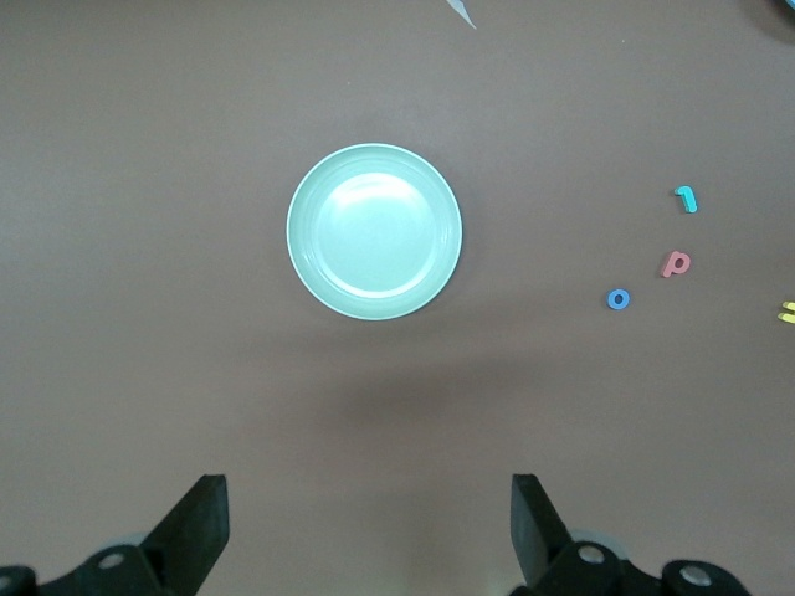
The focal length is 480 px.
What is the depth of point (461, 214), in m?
0.560
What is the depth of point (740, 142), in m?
0.538
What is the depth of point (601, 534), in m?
0.629
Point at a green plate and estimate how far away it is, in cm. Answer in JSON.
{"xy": [374, 232], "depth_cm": 56.0}
